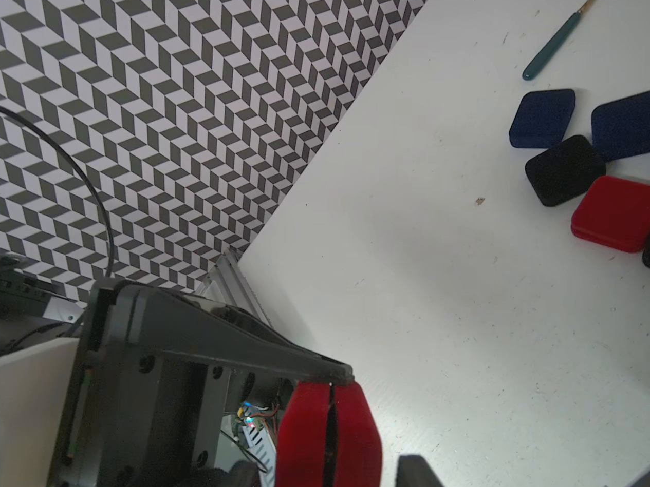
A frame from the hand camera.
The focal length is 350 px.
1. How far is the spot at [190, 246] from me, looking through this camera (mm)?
640 millimeters
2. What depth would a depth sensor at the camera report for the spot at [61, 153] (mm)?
452 millimeters
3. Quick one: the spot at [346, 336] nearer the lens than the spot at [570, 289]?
No
